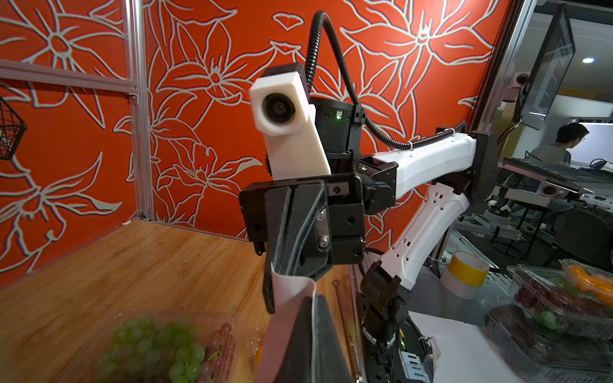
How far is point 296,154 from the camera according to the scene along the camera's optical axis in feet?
0.580

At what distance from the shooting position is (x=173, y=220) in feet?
2.646

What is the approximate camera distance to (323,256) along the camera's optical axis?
0.163 m

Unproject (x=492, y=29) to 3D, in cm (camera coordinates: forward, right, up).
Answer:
(57.3, 48.8, 39.1)

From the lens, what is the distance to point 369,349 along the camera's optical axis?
0.420m

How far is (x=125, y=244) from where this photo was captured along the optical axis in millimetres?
589

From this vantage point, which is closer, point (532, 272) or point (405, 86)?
point (532, 272)

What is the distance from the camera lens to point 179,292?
1.567 feet

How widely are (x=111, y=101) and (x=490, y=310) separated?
3.634 feet

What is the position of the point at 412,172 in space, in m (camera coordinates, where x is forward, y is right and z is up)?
(0.309, 0.147, 0.017)

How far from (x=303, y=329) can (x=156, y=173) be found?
88.3 cm

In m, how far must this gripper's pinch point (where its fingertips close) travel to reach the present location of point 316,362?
0.033

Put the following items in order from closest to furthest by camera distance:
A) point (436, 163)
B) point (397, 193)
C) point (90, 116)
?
1. point (397, 193)
2. point (436, 163)
3. point (90, 116)

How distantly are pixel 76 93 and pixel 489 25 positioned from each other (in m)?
1.067

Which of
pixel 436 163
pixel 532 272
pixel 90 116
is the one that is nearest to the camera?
pixel 436 163

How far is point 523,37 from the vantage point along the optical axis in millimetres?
546

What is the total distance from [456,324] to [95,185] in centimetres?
101.7

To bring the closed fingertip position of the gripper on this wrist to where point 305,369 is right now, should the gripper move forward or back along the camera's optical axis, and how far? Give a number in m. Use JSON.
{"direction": "back", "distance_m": 0.036}

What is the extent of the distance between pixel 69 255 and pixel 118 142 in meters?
0.311

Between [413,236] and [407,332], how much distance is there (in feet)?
0.763

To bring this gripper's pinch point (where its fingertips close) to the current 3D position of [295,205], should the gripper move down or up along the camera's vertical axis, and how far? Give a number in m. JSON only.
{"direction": "up", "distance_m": 0.037}

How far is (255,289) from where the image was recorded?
52.0cm

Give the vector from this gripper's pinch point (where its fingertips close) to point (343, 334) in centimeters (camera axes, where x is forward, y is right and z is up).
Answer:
(35.7, 7.0, -24.4)

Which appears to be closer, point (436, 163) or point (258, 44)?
point (436, 163)

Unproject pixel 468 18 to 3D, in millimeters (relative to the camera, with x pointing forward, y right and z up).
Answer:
(571, 423, 417)

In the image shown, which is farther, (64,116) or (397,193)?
(64,116)

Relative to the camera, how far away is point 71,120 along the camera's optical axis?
1.708ft
